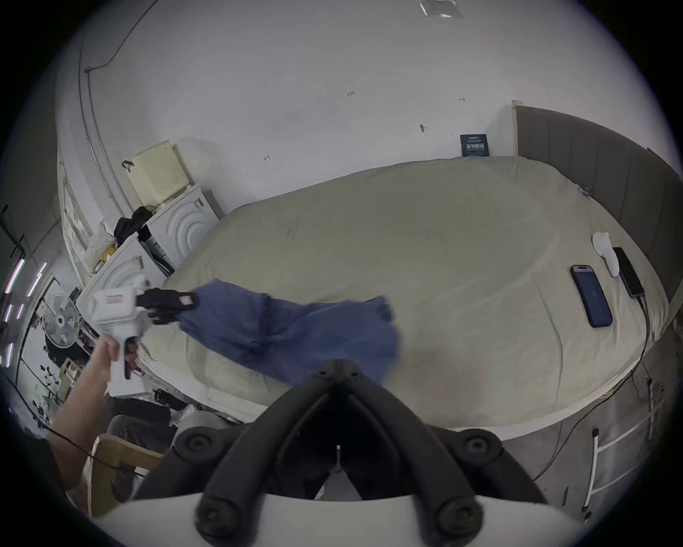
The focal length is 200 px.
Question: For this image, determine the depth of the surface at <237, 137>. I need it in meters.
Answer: 1.048 m

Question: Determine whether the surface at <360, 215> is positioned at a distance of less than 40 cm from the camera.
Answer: no

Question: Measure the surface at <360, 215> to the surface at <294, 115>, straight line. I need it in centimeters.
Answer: 87.7 cm

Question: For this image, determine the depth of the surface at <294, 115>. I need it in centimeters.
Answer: 93.7 cm

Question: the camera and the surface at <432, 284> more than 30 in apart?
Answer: no

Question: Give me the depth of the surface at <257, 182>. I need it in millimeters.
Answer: 1283 mm

